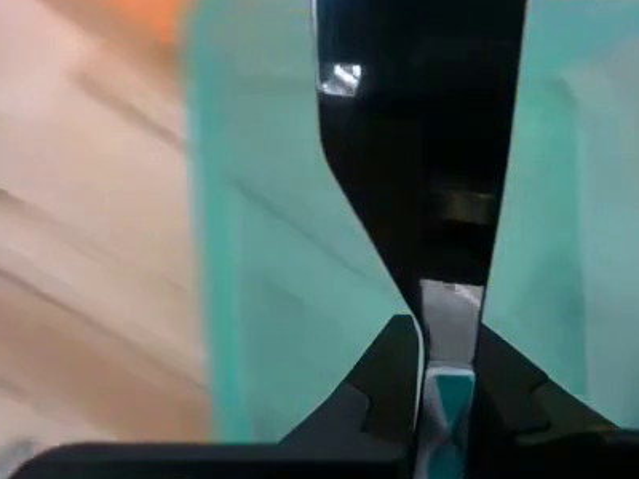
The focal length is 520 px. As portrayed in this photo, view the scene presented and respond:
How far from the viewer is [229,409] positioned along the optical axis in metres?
0.219

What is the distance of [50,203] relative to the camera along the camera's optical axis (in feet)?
0.692

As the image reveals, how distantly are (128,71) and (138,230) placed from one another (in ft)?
0.207

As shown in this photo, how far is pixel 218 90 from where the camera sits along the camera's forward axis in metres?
0.217

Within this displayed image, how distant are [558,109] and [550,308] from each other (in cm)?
9.4

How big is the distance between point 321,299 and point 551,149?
5.02 inches

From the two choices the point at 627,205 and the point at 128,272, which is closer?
the point at 128,272

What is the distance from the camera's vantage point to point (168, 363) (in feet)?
0.710

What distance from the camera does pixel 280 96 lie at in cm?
21.9

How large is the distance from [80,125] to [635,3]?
25.6 centimetres

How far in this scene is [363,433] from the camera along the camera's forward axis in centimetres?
6.0

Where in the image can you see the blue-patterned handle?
(444,430)

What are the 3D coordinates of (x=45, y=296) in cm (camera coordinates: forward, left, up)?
(21.1, 10.6, -2.2)

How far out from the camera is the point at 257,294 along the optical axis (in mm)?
220

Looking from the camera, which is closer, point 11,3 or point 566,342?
point 11,3

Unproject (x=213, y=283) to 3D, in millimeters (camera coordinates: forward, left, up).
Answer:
(218, 43, -18)

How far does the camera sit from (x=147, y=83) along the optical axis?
214 mm
